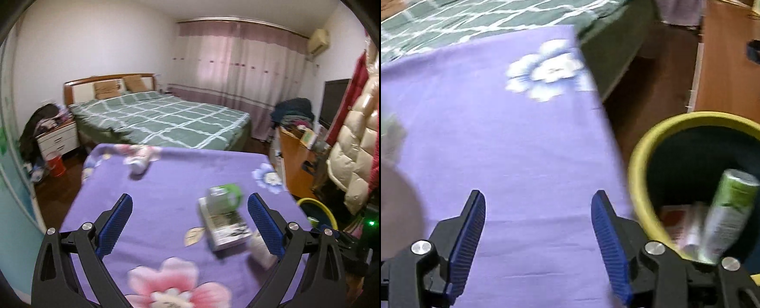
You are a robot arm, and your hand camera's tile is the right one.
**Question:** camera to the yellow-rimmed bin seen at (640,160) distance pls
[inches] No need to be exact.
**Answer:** That's 11 inches.

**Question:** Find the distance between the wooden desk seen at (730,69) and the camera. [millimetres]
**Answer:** About 644 millimetres from the camera.

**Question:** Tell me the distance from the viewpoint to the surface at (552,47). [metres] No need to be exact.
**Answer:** It's about 0.37 metres away.

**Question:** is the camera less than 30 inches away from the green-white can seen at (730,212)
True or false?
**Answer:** true

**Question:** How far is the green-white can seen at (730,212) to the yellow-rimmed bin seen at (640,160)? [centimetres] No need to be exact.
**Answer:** That's roughly 16 centimetres.

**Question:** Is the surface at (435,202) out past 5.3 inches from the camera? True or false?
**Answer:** true

